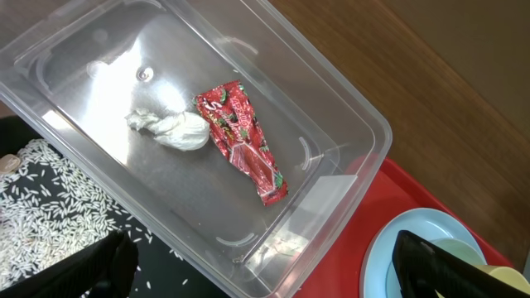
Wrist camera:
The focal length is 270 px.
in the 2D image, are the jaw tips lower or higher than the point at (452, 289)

In the 2D image, the jaw tips appear higher than the point at (452, 289).

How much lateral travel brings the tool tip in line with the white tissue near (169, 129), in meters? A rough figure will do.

Looks like 0.09 meters left.

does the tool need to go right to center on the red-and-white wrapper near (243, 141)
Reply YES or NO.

NO

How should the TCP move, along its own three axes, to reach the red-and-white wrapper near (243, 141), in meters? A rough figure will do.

Shift 0.02 meters left, 0.04 meters down and 0.19 meters forward.

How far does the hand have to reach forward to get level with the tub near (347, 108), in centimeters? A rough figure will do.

About 16 centimeters along the axis.

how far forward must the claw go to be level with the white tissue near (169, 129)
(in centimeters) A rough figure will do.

16 centimeters or so.

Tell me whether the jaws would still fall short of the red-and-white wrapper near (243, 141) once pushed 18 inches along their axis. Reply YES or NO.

NO

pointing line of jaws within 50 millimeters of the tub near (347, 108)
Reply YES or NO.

NO

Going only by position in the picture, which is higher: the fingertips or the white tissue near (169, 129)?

In the picture, the white tissue near (169, 129) appears higher than the fingertips.

